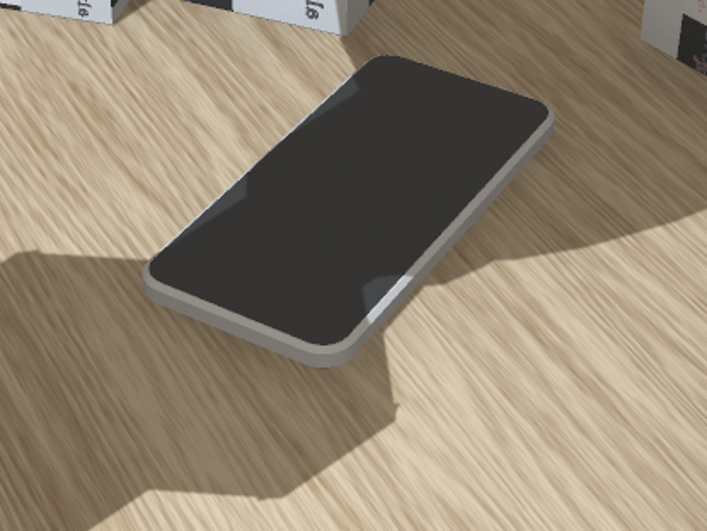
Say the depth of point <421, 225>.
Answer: Maybe 22.1 inches.
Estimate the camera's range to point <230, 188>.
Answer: That's 22.6 inches.
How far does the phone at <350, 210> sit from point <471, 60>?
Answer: Somewhere around 4.1 inches.
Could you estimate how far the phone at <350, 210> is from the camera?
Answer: I'd estimate 22.3 inches.
